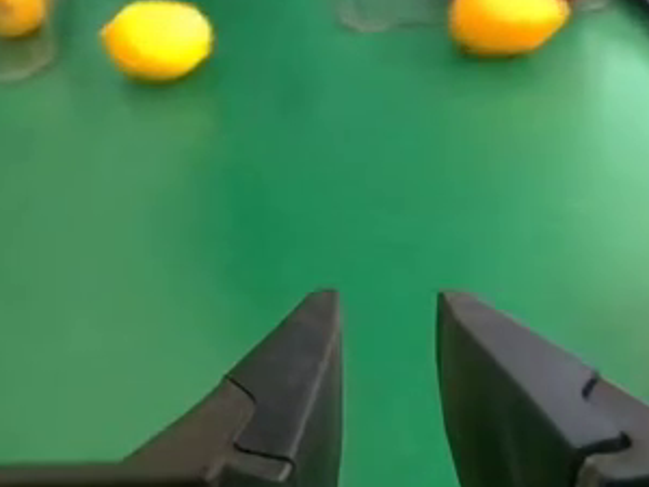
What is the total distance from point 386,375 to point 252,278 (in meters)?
0.09

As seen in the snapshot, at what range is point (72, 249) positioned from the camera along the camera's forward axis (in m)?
0.37

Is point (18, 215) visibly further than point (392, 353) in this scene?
Yes

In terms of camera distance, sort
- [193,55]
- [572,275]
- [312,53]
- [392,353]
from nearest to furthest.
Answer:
[392,353] < [572,275] < [193,55] < [312,53]

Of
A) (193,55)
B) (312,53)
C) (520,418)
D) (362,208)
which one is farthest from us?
(312,53)

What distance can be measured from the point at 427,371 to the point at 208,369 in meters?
0.10

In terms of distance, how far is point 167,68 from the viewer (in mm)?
458

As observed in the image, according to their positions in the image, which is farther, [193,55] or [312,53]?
[312,53]

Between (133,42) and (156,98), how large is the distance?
0.04 metres

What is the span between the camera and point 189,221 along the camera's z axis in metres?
0.38

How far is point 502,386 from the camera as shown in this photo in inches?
2.98

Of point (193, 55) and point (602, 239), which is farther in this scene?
point (193, 55)

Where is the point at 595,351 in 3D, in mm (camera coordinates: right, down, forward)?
(126, 50, 325)

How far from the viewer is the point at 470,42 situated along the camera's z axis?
48.7 centimetres

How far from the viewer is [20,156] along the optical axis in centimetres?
42.1

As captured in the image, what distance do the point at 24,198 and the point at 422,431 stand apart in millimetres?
255

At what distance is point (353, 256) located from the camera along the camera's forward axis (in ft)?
1.20

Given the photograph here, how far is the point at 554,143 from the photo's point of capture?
0.43 m

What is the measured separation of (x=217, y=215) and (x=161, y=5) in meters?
0.17

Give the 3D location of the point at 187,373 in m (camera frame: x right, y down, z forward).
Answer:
(-0.061, 0.057, 0.316)

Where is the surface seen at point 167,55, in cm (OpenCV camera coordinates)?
(-10.3, -12.4, 45.3)

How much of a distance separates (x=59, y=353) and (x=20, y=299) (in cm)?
4.2

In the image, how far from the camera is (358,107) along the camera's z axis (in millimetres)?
458
